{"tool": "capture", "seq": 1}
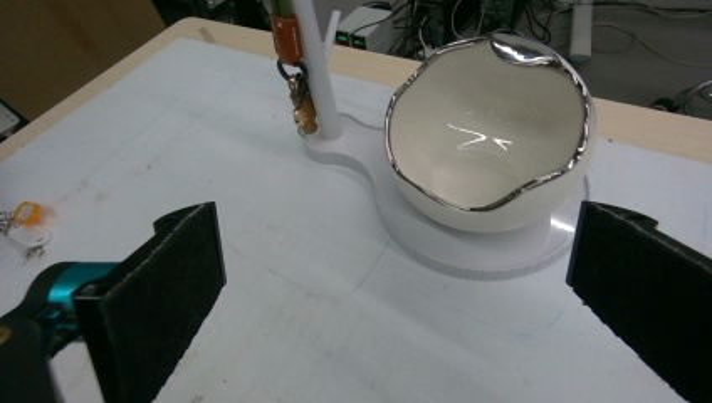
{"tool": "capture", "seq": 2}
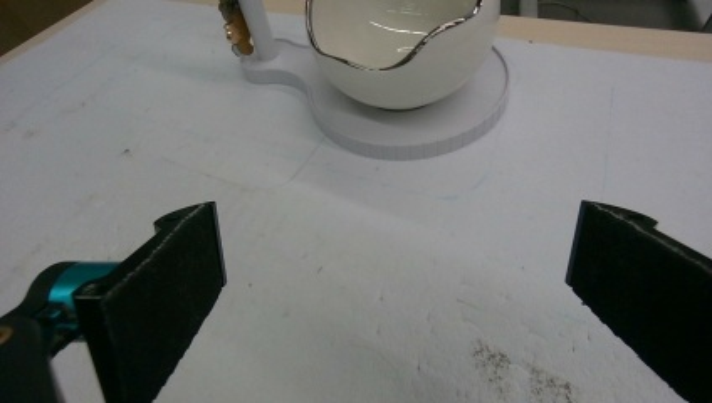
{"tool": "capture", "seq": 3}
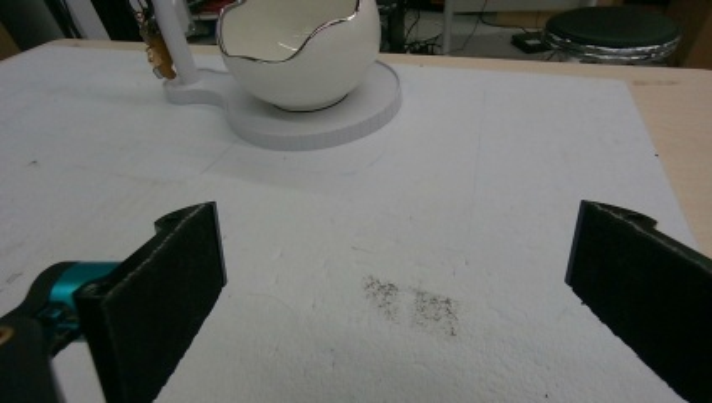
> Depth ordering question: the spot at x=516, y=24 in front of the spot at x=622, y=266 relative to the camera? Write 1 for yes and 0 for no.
0
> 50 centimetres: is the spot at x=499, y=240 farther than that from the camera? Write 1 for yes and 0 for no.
0
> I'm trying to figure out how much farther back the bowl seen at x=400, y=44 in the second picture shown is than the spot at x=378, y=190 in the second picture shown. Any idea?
4.7 centimetres
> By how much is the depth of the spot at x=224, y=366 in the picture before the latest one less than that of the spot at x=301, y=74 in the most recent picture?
6.8 centimetres
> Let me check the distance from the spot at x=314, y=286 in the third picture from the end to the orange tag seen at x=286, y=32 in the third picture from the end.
18.7 centimetres
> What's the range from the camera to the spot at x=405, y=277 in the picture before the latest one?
21.7 centimetres
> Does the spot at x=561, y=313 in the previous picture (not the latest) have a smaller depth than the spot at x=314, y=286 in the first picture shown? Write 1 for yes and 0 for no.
1
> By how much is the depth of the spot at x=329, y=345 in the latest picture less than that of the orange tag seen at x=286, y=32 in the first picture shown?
8.3 centimetres
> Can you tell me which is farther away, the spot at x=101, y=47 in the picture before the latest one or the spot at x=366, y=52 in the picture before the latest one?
the spot at x=101, y=47 in the picture before the latest one
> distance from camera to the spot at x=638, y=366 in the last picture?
15.9 centimetres
